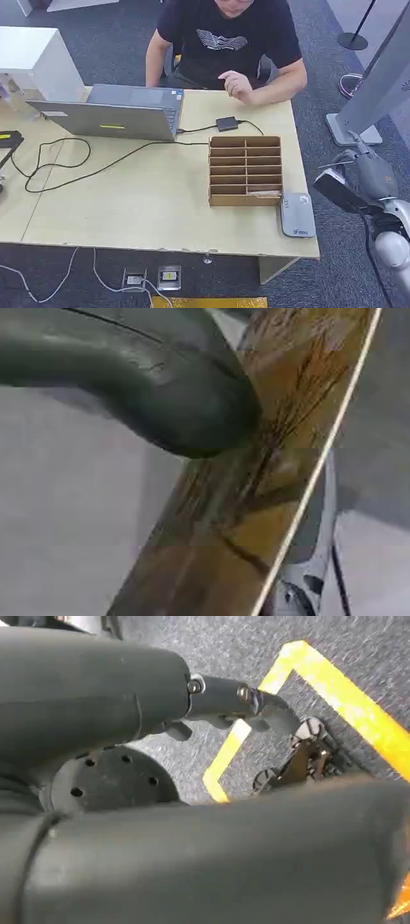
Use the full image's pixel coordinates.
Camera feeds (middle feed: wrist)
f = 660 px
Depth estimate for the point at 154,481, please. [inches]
Its depth is about 55.0 inches.

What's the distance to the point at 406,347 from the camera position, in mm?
Roughly 1721 millimetres from the viewpoint.

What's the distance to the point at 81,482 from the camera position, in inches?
It's about 83.4 inches away.

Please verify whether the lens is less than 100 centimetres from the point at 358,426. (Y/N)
N

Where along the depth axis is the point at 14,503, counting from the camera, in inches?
That's 85.7 inches.

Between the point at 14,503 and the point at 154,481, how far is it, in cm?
Somewhere around 93.9 centimetres.

